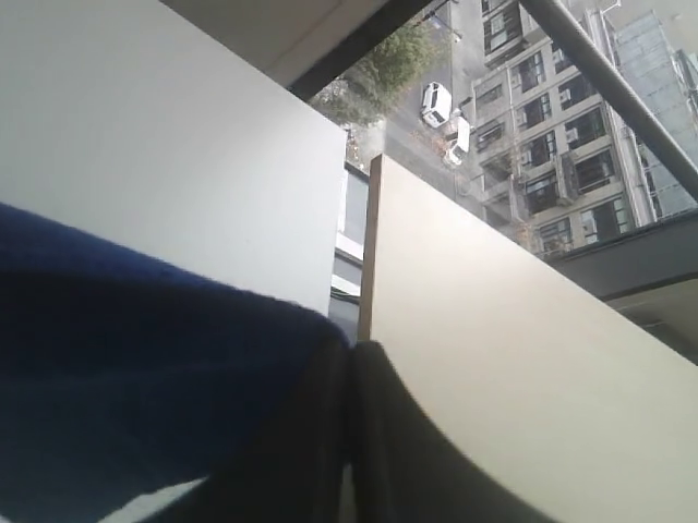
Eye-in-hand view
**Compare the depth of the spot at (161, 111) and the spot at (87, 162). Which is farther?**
The spot at (161, 111).

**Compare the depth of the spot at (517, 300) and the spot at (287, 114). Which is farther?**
The spot at (517, 300).

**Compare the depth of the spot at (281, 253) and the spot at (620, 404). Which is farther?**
The spot at (620, 404).

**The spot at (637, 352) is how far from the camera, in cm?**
116.2 cm.

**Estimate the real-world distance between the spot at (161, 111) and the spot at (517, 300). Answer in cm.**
63.5 cm.

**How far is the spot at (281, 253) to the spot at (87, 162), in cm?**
20.3 cm.

